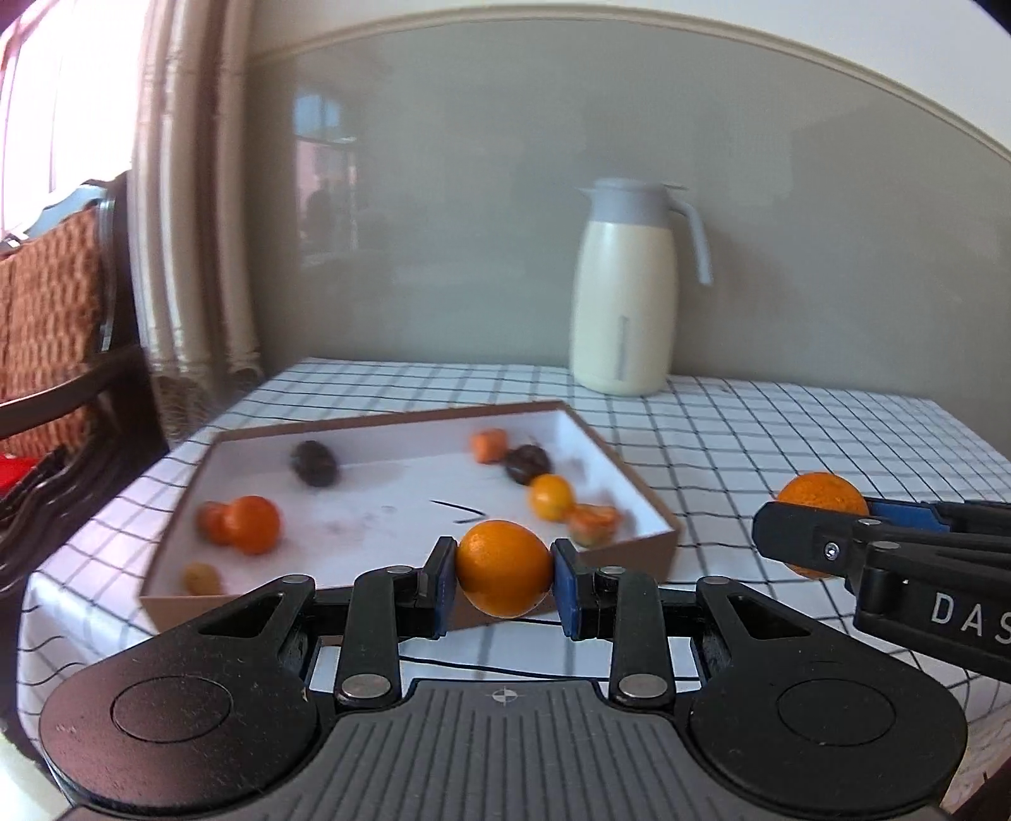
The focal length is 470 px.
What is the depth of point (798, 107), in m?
0.48
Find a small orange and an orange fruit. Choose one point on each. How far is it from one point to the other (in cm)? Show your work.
Small orange: pixel (251, 517), depth ~ 28.8 cm
Orange fruit: pixel (503, 566), depth ~ 13.0 cm
Offset in the image plane ~ 17.6 cm
Depth offset = 28.8 - 13.0 = 15.8 cm
Total distance = sqrt(offset in the image plane**2 + depth offset**2) = sqrt(17.6**2 + 15.8**2) = 23.7 cm
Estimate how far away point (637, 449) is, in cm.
46.5
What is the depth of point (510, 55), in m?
0.51
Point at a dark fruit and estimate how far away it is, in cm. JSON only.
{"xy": [314, 463], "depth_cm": 37.2}
